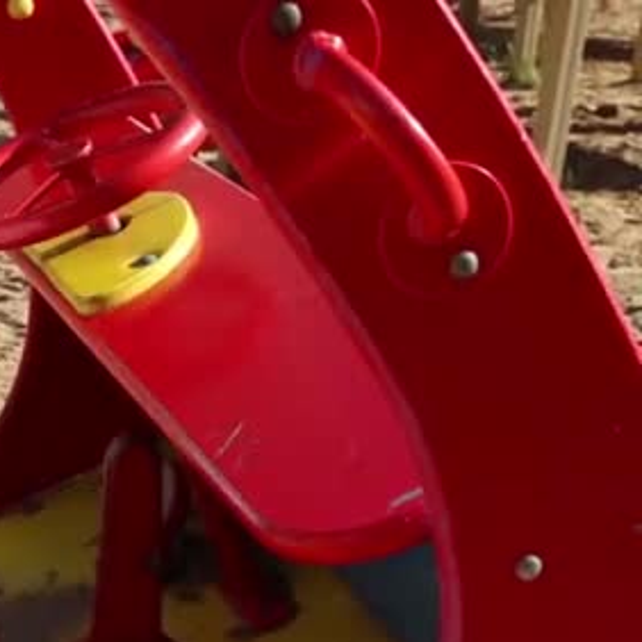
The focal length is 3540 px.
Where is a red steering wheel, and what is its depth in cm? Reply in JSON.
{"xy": [73, 169], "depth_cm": 330.6}
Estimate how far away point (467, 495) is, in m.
2.592
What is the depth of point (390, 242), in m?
2.532
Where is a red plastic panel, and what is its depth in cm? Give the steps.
Pixel: (260, 388)
Edge pixels: (28, 183), (388, 552)
Size in pixels = sqrt((388 - 28)**2 + (552 - 183)**2) = 516 px
Real size ~ 45.1 cm
Distance = focal length * real size / size in pixels = 3540 * 45.1 / 516 = 309.4 cm
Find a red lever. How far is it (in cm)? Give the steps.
Pixel: (388, 133)
Edge pixels: (308, 35), (461, 226)
Size in pixels = sqrt((461 - 308)**2 + (226 - 35)**2) = 245 px
Real size ~ 17.0 cm
Distance = focal length * real size / size in pixels = 3540 * 17.0 / 245 = 245.6 cm
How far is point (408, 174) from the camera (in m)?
2.481
